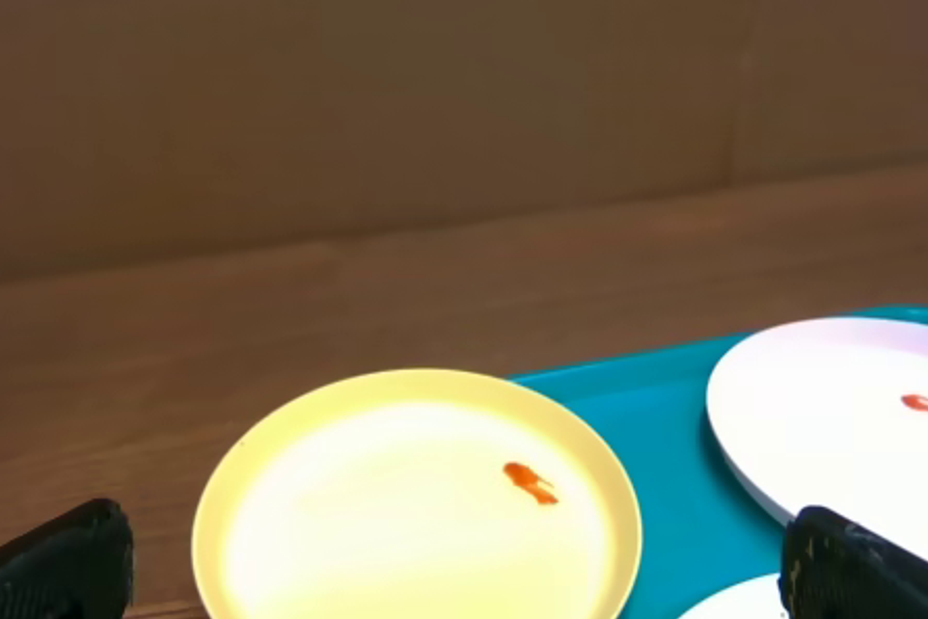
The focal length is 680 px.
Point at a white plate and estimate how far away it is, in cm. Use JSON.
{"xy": [922, 449], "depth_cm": 31.8}
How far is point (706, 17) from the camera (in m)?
0.56
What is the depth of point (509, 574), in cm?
27.9
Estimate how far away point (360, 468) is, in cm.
33.4
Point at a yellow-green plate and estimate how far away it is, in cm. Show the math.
Pixel: (420, 520)
Opposite edges: (196, 519), (640, 519)
Apparent size = 640 - 196 = 444 px
True size ~ 18.5 cm
Distance from the camera = focal length * true size / apparent size = 680 * 18.5 / 444 = 28.3 cm
